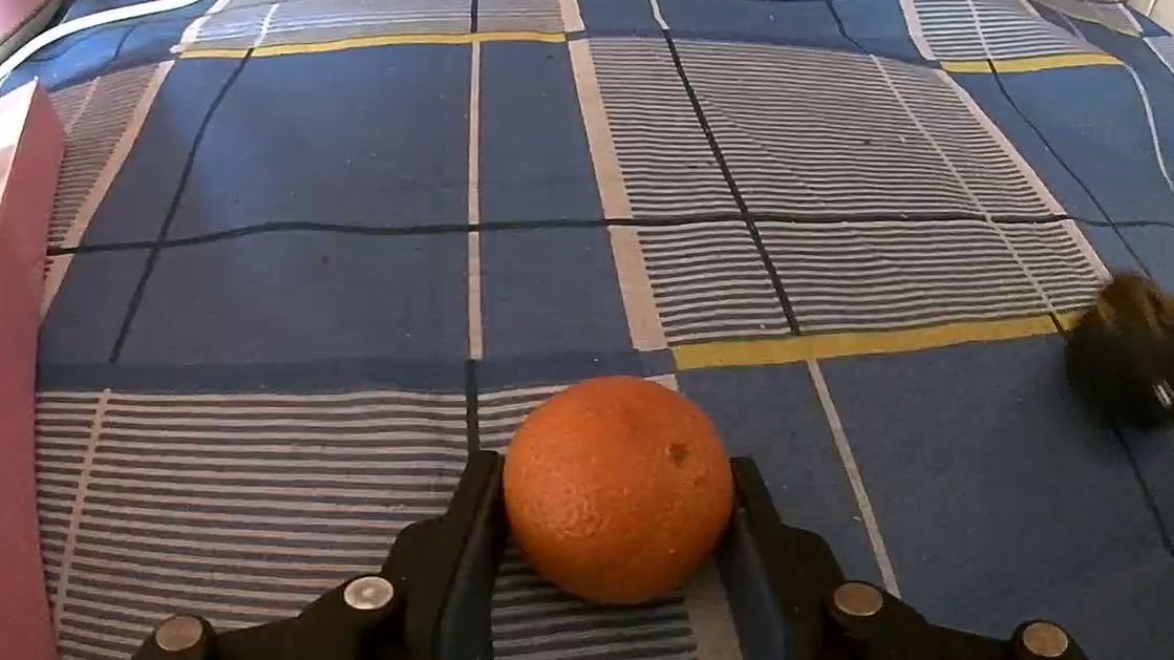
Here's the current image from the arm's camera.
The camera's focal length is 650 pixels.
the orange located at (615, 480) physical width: 1.4 in.
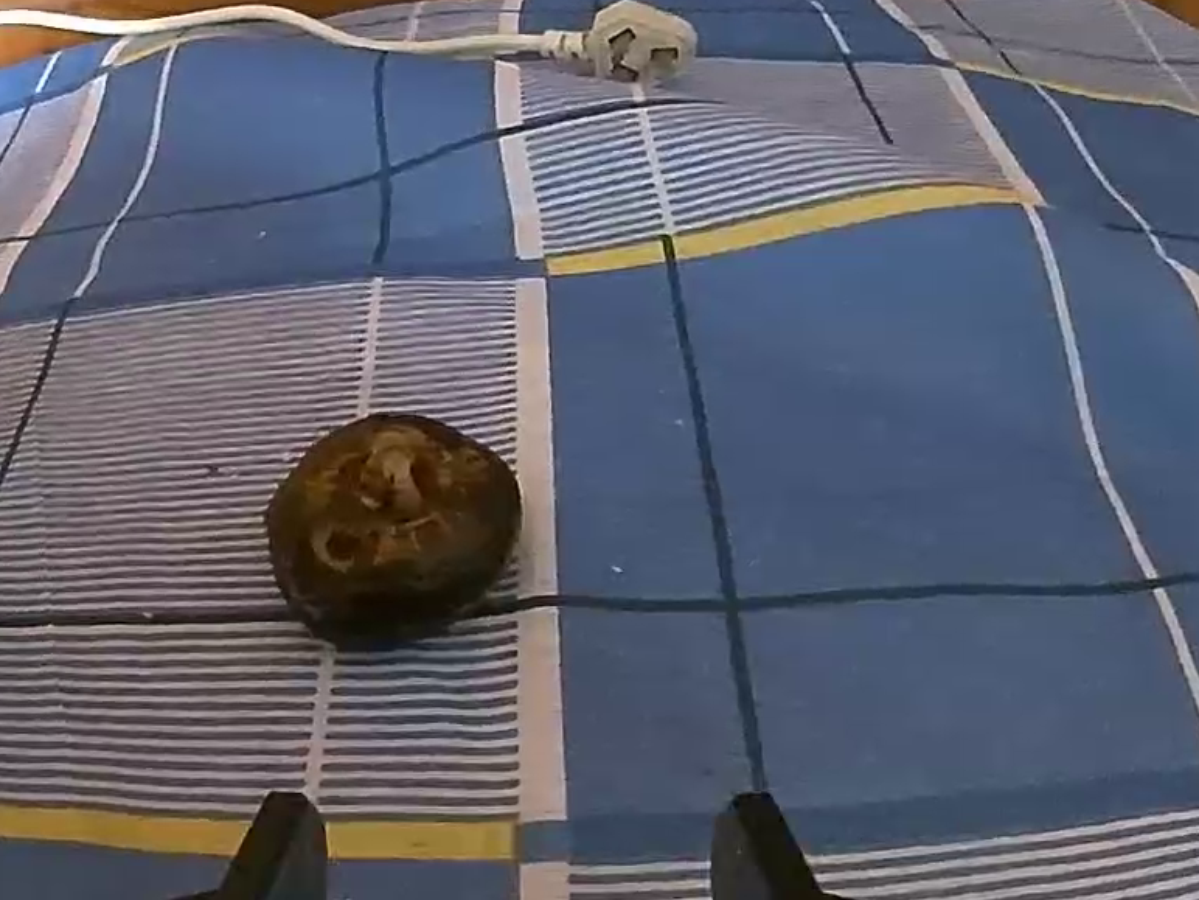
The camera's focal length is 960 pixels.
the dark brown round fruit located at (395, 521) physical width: 1.8 in.
